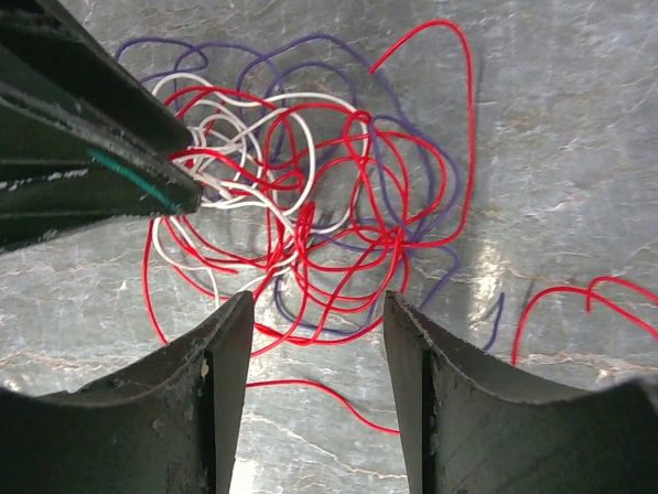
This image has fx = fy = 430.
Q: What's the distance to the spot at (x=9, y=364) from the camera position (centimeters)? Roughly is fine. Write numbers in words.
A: Twenty-eight centimetres
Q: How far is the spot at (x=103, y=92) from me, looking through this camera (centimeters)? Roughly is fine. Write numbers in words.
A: Fourteen centimetres
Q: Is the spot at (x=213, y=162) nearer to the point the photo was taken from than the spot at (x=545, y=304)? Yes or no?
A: No
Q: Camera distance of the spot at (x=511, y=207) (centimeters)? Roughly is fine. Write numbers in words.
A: Twenty centimetres
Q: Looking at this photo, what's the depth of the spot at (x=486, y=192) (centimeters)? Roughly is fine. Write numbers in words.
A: Twenty centimetres
